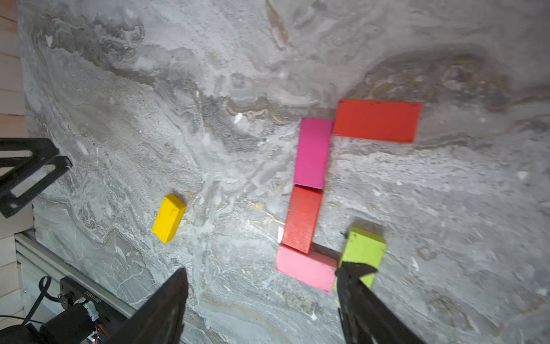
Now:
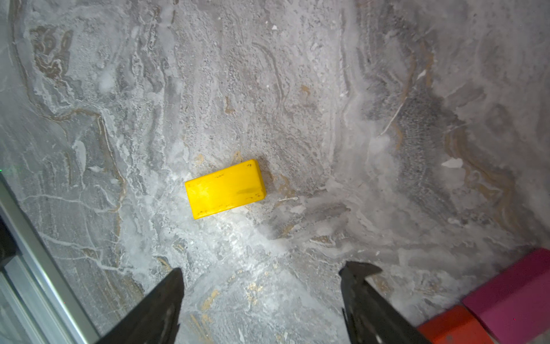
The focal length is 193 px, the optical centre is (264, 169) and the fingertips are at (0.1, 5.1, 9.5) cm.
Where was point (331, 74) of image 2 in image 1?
[169, 129]
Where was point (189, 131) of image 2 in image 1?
[144, 205]
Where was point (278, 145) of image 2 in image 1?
[175, 179]
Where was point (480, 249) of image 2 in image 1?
[282, 145]
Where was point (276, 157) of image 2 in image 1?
[177, 185]
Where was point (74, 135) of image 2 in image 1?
[113, 245]
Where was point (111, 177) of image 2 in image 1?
[135, 253]
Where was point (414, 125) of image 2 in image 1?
[211, 117]
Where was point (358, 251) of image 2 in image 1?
[237, 197]
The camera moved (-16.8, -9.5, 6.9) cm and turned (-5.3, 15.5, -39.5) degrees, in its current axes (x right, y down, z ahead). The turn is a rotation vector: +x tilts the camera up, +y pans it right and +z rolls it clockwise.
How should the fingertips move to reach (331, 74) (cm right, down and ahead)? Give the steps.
Match in image 1: (169, 129)
Lens distortion: small
Corrected for the turn = (169, 129) rotated by (5.3, -15.5, 39.5) degrees = (160, 21)
Shift in x = 160 - 331 = -171 px
Pixels from centre = 160 - 264 = -104 px
Depth = (focal length * move right - pixels from centre * move ahead) / shift = (193 * (-16.8) - (-104) * 6.9) / (-171) = (-3242.4 - (-717.6)) / (-171) = -2524.8 / (-171) = 14.8 cm
Right of the camera ~ 5.1 cm
Down from the camera ~ -6.8 cm
Offset = (right, down, depth) - fingertips = (5.1, -6.8, 14.8) - (0.1, 5.1, 9.5) = (5.0, -11.9, 5.3) cm
Would the fingertips close on that exact spot? no
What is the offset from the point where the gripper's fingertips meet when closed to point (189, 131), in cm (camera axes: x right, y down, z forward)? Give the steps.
Match in image 1: (144, 205)
Lens distortion: small
Corrected for the turn = (144, 205) rotated by (5.3, -15.5, 39.5) degrees = (70, 68)
Shift in x = 70 - 189 = -119 px
Pixels from centre = 70 - 264 = -194 px
Depth = (focal length * move right - pixels from centre * move ahead) / shift = (193 * (-16.8) - (-194) * 6.9) / (-119) = (-3242.4 - (-1338.6)) / (-119) = -1903.8 / (-119) = 16.0 cm
Right of the camera ~ -6.2 cm
Down from the camera ~ -3.0 cm
Offset = (right, down, depth) - fingertips = (-6.2, -3.0, 16.0) - (0.1, 5.1, 9.5) = (-6.3, -8.1, 6.5) cm
Would the fingertips close on that exact spot? no
